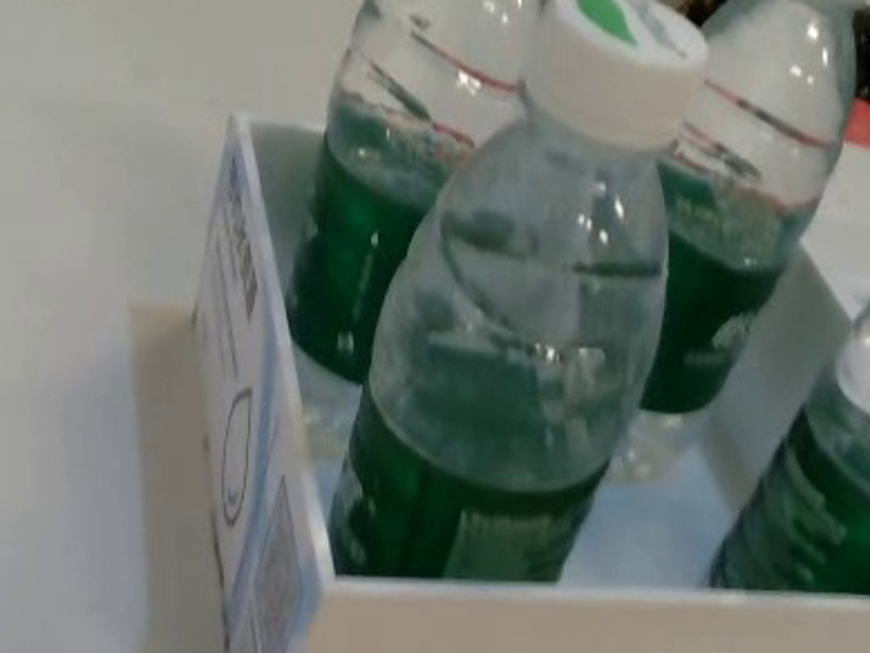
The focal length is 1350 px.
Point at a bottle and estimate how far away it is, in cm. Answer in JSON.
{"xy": [517, 334], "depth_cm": 26.9}
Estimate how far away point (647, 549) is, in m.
0.437
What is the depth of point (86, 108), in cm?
54.0
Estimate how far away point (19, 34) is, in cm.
56.7
